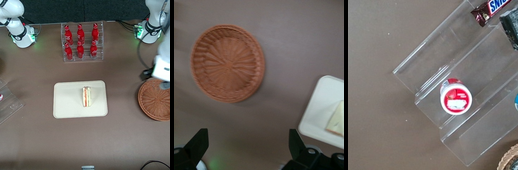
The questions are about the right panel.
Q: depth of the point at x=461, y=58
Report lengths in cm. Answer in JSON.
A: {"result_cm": 55.9}
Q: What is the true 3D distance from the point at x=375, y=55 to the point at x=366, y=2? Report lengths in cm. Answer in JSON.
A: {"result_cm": 11.1}
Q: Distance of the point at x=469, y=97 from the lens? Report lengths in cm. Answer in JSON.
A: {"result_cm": 39.1}
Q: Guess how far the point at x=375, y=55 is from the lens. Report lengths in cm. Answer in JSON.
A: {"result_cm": 55.8}
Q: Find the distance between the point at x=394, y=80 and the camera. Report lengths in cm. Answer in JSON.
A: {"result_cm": 57.0}
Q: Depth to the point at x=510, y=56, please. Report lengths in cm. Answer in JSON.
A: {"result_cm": 56.3}
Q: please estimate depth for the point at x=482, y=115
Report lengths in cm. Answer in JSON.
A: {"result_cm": 56.8}
